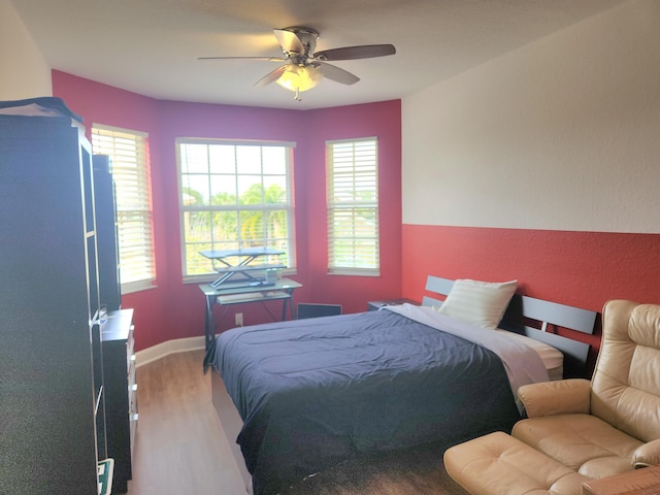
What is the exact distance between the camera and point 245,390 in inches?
96.0

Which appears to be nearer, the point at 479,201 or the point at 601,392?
the point at 601,392

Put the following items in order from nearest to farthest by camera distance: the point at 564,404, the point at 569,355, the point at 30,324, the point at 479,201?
the point at 30,324, the point at 564,404, the point at 569,355, the point at 479,201

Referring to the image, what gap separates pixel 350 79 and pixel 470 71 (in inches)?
52.0

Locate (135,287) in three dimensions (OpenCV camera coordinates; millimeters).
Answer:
(-1866, 381, 4309)

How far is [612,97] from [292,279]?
3.55 metres

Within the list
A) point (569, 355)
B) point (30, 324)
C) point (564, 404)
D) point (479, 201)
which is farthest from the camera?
point (479, 201)

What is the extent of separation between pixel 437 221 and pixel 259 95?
7.00 feet

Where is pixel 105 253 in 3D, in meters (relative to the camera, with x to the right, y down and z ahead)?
(-1.42, 0.04, 2.85)

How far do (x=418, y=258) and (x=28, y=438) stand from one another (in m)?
3.73

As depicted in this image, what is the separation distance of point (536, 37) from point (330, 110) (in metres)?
2.37

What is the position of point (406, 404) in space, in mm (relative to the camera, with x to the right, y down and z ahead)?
(421, 862, 2459)

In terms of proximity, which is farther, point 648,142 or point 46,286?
point 648,142

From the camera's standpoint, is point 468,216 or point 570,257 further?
point 468,216

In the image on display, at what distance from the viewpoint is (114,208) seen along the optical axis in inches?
116

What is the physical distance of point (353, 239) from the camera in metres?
5.09

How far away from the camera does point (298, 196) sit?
5.18 m

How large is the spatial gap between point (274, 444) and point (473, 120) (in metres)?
3.02

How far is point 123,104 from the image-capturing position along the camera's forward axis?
415 centimetres

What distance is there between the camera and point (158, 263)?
4.57 metres

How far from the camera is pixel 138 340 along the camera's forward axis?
435cm

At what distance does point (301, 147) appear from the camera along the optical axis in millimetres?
5129

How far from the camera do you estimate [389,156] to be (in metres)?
4.84
